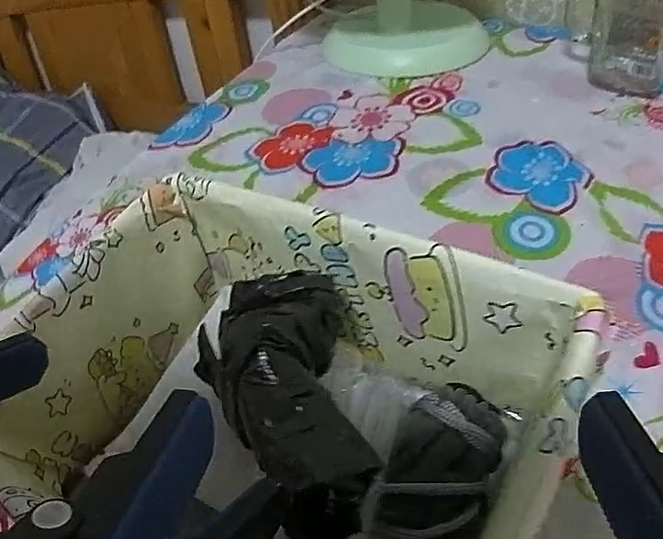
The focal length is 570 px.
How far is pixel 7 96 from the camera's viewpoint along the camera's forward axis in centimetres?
94.5

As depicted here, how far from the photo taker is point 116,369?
0.800 ft

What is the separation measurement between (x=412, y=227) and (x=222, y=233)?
142 millimetres

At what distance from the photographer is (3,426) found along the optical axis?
19.3 centimetres

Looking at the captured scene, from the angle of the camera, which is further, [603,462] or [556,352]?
[556,352]

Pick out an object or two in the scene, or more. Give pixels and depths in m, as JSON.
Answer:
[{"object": "fabric bin", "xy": [496, 283], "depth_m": 0.187}]

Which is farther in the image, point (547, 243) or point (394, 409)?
point (547, 243)

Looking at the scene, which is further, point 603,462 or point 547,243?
point 547,243

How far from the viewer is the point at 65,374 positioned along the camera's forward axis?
0.717 feet

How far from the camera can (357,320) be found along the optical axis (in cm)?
24.0

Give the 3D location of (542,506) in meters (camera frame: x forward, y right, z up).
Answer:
(0.130, 0.053, -0.062)

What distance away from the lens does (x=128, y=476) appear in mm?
88

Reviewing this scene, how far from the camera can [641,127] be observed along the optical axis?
405 mm

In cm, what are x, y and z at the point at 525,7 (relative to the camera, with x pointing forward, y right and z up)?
(56.7, 21.6, 29.9)

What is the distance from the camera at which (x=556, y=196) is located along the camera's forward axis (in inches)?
14.05

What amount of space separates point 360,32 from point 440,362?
42.6 centimetres

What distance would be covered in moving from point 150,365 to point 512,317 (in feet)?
0.560

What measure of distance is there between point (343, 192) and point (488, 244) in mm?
110
